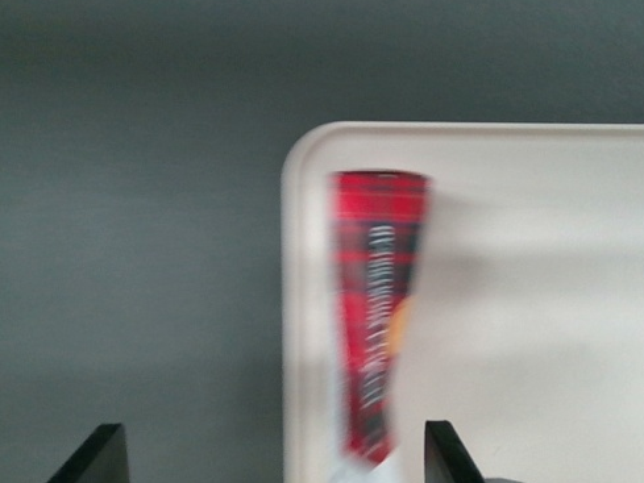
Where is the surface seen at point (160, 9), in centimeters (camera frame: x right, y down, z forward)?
(-9.4, -13.5, 30.0)

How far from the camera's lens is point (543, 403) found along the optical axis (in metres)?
0.32

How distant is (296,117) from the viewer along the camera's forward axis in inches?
12.09

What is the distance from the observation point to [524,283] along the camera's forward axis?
32.0 cm

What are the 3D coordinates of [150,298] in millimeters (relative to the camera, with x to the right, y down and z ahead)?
(-104, 35, 307)

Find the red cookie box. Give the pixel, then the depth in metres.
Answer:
(375, 316), 0.202 metres

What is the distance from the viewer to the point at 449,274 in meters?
0.32

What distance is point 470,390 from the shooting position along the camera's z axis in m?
0.32

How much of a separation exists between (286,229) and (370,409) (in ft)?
0.44

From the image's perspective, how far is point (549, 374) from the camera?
1.060ft

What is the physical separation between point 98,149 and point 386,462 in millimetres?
235

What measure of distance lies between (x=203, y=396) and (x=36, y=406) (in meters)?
0.10

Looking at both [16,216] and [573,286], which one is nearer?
[16,216]

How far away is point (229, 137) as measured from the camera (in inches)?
12.02

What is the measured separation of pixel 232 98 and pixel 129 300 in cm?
13.7

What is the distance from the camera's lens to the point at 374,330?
0.20m
